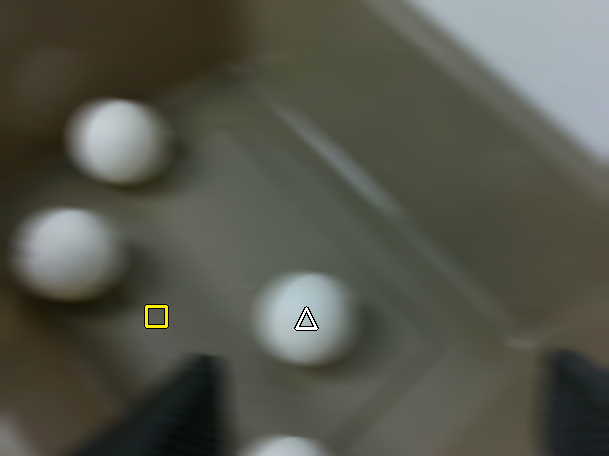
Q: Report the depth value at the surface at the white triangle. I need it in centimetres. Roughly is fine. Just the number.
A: 26
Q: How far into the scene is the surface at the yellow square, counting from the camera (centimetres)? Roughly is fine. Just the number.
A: 30
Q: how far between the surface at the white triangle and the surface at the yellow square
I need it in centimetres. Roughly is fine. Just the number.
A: 8
